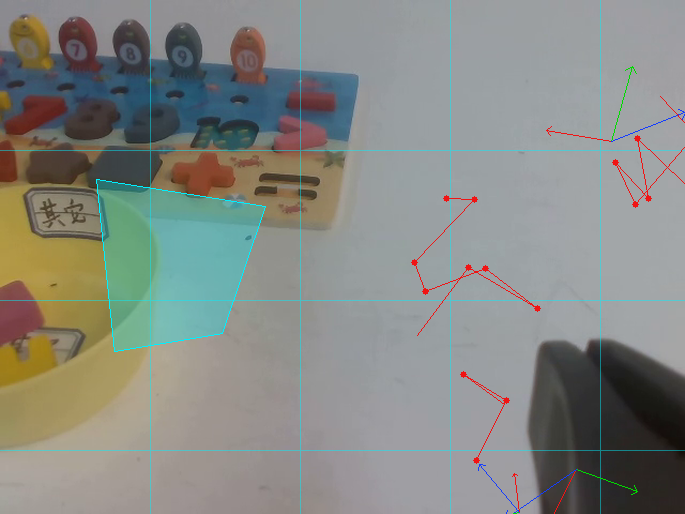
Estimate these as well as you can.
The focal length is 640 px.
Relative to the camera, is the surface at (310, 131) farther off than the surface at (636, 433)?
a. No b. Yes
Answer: b
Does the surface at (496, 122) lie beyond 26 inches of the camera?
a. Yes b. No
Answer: b
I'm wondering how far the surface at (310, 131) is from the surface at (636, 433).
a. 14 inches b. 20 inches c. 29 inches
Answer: a
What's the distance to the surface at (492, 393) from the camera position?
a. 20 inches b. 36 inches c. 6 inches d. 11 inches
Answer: d
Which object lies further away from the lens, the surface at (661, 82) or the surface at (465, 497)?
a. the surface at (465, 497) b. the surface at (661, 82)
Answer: b
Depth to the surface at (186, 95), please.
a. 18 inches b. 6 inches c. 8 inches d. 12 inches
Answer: a
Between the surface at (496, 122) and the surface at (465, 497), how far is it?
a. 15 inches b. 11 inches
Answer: b
